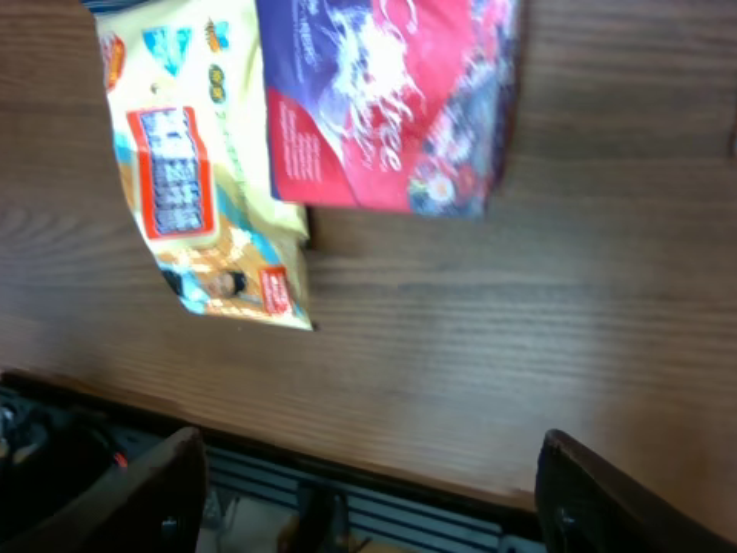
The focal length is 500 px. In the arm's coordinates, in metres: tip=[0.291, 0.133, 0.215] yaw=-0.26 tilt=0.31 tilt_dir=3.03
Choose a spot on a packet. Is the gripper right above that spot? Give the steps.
Packet: at (392, 69)
Going straight down, the gripper lands at: (478, 195)
Gap right in the image ≈ -0.044 m
Gap up in the image ≈ 0.054 m
Image right, in the arm's axes = (cos(yaw), sin(yaw)) = (cos(-0.26), sin(-0.26)) = (0.966, -0.257)
Image up, in the arm's axes = (-sin(yaw), cos(yaw)) = (0.257, 0.966)
Move = gap right × image right + gap up × image up = -0.044 × (0.966, -0.257) + 0.054 × (0.257, 0.966) = (-0.029, 0.063) m
Goal = tip + move = (0.291, 0.133) + (-0.029, 0.063) = (0.262, 0.196) m
Distance to move = √((-0.029)² + 0.063²) = 0.069 m
Lined up (within 0.02 m)? 0.069 ≥ 0.02, so no
